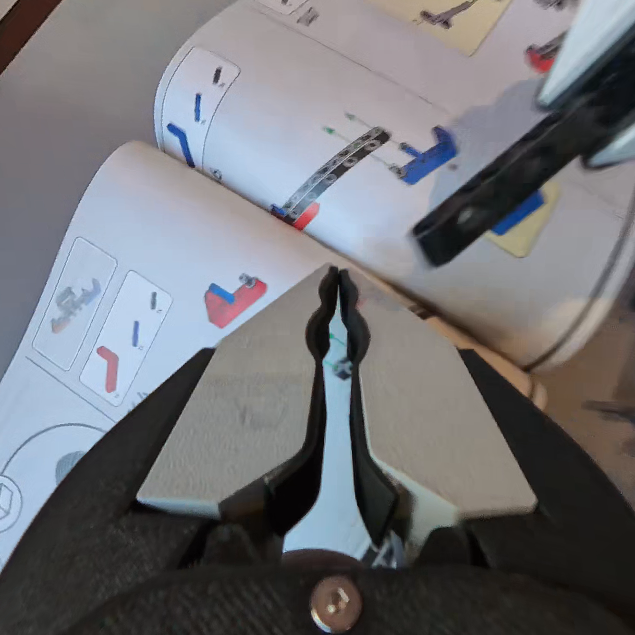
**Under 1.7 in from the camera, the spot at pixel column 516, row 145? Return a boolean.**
False

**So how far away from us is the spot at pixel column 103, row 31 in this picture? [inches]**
8.7

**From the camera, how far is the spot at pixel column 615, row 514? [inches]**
2.4

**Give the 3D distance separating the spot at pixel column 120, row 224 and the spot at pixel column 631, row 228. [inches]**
7.7

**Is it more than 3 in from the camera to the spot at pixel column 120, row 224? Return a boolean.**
True

